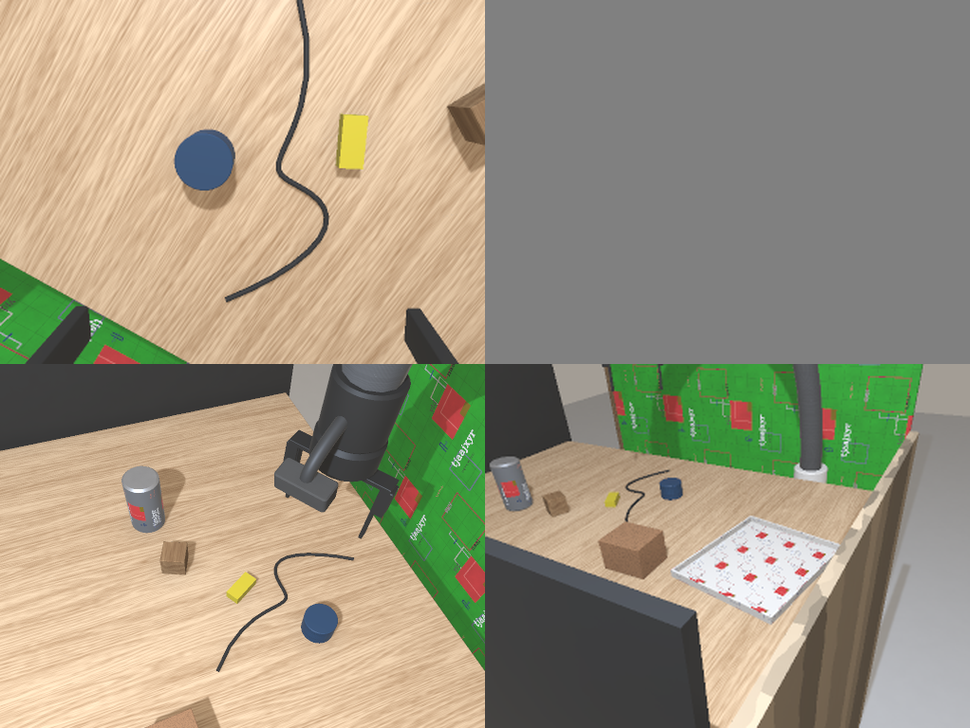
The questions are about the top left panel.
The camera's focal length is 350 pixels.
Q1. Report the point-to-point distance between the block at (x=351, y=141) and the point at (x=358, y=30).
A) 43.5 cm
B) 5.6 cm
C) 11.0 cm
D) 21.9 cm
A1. C

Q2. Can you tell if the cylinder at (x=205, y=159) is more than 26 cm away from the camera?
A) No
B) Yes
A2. B

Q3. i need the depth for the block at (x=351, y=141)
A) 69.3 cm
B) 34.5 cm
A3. B

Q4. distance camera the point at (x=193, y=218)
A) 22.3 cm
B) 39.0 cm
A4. B

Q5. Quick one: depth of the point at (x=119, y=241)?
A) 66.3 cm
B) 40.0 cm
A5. B

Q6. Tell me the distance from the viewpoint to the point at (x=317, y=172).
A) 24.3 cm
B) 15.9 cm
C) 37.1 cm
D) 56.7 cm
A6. C

